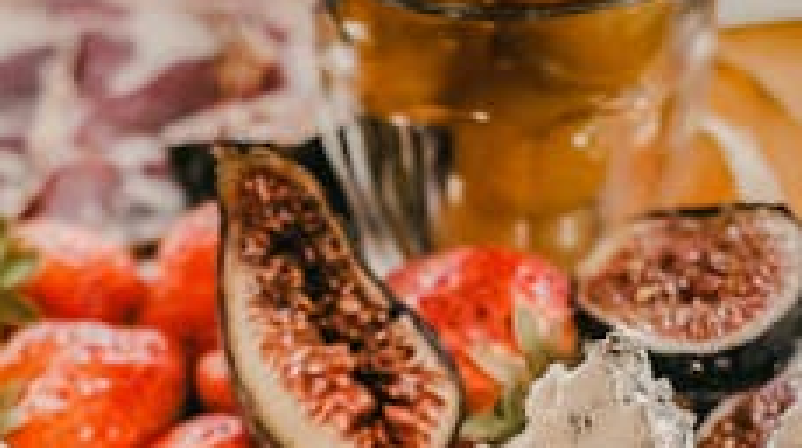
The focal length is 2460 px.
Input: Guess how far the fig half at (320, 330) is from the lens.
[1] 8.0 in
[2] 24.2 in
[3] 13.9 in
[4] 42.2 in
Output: [3] 13.9 in
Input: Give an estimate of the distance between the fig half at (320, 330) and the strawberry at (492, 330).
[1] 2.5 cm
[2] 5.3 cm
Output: [1] 2.5 cm
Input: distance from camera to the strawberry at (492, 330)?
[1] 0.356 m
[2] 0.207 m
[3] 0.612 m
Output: [1] 0.356 m
